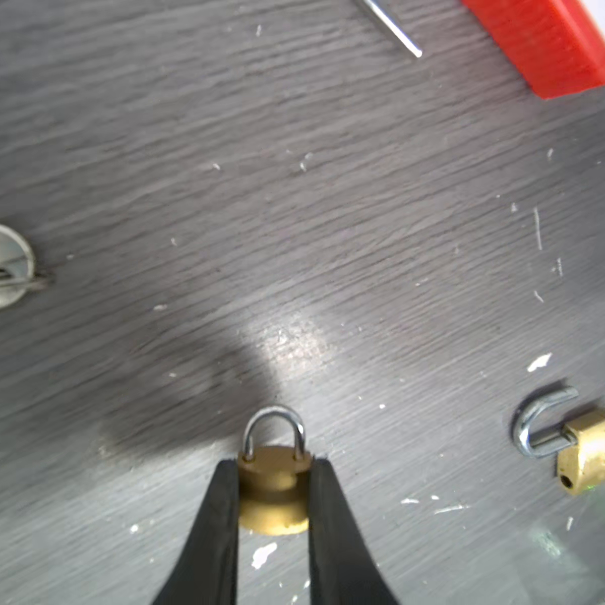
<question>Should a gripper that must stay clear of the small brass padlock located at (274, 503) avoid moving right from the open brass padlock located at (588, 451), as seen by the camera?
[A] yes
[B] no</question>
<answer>B</answer>
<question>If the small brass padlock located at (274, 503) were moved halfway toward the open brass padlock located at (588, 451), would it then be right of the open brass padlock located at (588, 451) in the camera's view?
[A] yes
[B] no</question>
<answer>B</answer>
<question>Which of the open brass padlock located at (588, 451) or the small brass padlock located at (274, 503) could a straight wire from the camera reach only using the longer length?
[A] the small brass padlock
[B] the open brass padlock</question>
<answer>B</answer>
